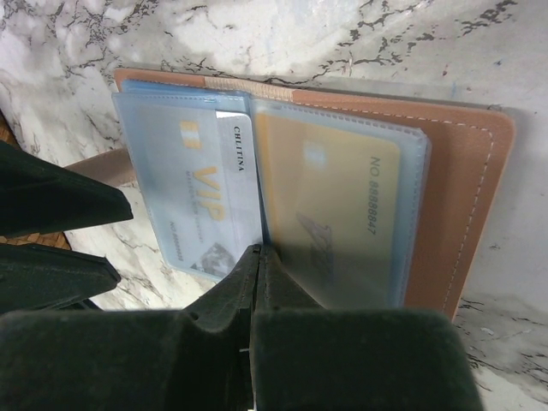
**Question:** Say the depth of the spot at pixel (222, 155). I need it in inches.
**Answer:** Somewhere near 5.2 in.

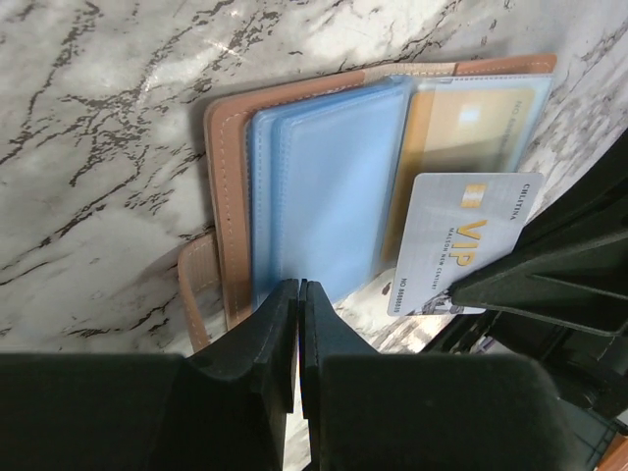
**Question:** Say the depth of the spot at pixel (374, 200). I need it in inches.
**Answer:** Somewhere near 6.2 in.

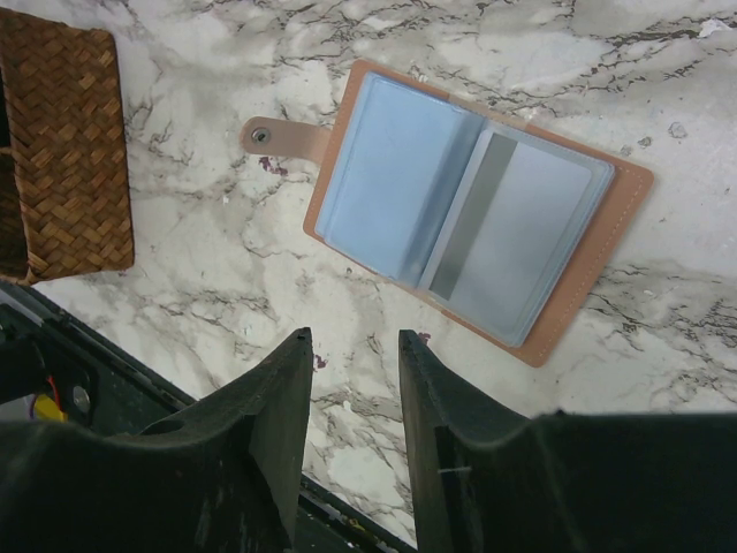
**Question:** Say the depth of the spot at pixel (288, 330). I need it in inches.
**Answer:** Somewhere near 12.3 in.

